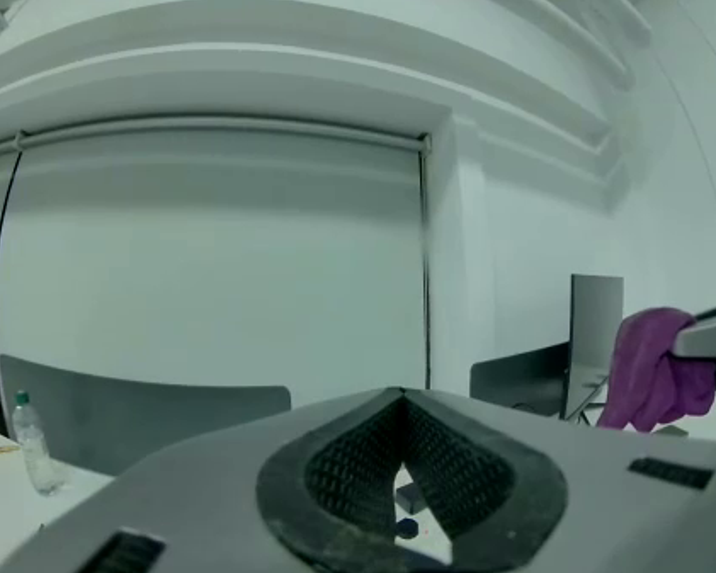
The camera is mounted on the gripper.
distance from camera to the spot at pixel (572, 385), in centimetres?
Close to 44.7 centimetres.
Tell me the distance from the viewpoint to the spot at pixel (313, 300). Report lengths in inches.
31.2 inches.
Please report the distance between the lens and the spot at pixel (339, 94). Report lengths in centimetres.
Approximately 67.9 centimetres.
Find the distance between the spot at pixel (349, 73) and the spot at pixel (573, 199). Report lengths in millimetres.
I get 1027 millimetres.
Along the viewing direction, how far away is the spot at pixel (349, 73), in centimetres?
About 63.0 centimetres.
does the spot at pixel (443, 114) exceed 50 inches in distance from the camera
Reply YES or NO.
NO
